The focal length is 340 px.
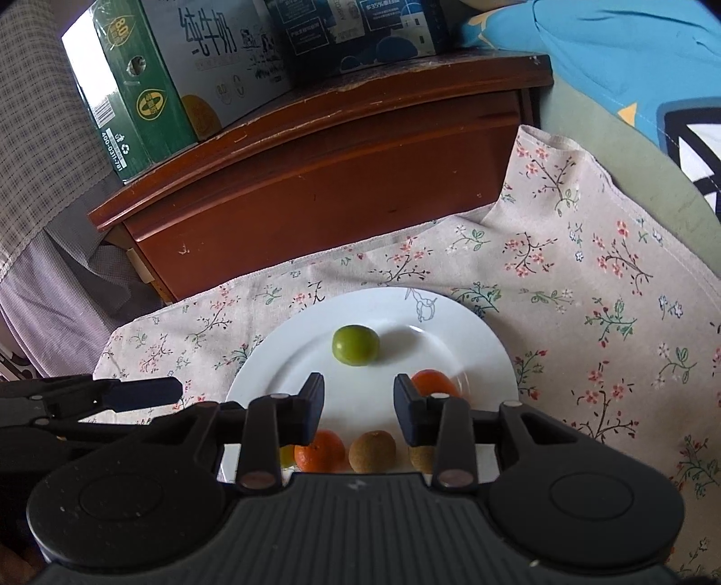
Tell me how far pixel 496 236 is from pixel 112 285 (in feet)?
1.955

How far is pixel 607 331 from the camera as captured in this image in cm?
18.8

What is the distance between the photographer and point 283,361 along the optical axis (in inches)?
10.23

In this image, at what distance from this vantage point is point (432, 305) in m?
0.247

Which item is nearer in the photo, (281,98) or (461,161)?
(461,161)

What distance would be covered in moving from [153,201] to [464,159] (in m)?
0.303

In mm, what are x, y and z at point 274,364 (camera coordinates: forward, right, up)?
(258, -65, -49)

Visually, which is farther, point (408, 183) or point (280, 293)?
point (280, 293)

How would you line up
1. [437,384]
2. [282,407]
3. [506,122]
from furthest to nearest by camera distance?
[506,122] → [437,384] → [282,407]

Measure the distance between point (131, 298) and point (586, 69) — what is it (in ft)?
2.308

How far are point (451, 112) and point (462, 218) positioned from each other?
0.104 m

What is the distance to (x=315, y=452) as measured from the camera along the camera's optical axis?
0.175m

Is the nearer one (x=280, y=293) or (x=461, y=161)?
(x=461, y=161)

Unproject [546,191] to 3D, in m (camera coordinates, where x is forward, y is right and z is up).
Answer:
(0.239, 0.161, 0.094)

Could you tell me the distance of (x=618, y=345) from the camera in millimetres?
178

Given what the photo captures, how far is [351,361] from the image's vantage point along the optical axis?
0.754 ft

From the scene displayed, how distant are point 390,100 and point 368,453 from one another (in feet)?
0.816

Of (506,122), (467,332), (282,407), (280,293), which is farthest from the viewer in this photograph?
(280,293)

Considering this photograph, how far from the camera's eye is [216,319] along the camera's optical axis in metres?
0.340

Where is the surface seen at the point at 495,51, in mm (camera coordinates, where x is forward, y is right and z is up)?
(253, 144, 262)

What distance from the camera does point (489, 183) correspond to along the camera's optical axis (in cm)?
29.5

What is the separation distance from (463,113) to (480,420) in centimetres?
26.1

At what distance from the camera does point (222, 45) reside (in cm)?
27.0
